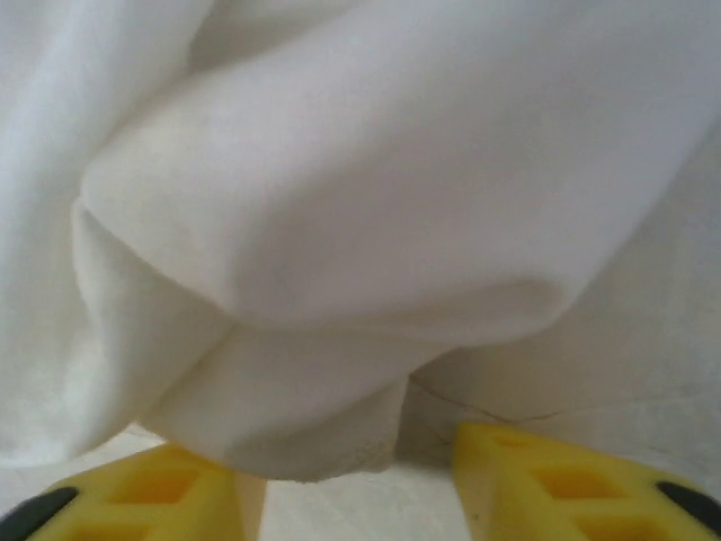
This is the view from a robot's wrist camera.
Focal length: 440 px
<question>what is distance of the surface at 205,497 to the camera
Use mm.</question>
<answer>61 mm.</answer>
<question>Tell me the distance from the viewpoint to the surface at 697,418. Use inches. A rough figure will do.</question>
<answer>3 in.</answer>
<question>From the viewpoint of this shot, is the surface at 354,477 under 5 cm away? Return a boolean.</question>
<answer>False</answer>
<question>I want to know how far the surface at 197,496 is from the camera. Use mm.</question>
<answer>61 mm.</answer>
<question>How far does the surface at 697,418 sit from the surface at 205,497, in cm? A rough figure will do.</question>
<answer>8 cm.</answer>
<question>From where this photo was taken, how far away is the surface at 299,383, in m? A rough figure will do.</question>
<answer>0.08 m.</answer>
